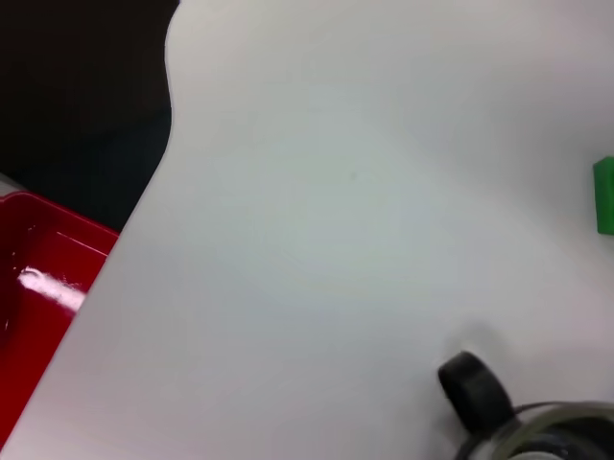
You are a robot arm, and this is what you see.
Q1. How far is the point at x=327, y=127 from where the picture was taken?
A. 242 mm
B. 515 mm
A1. A

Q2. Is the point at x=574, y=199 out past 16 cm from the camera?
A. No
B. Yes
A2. B

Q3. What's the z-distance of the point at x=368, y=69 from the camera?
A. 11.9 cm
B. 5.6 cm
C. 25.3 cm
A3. C

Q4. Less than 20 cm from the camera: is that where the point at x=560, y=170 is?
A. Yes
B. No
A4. B

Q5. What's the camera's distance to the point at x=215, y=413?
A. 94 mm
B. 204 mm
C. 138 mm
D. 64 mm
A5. B

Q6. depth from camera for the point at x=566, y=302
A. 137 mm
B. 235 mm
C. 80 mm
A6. B

